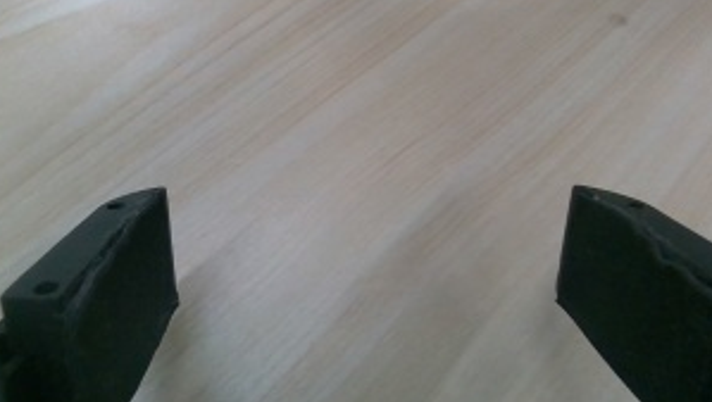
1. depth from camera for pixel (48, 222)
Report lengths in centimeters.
11.8 centimeters
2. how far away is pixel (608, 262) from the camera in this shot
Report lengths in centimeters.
8.7 centimeters
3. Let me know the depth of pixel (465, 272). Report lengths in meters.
0.130 meters
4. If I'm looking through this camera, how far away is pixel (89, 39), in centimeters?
14.3 centimeters
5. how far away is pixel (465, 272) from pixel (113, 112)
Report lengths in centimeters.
10.1 centimeters
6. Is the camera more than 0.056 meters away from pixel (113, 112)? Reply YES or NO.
YES
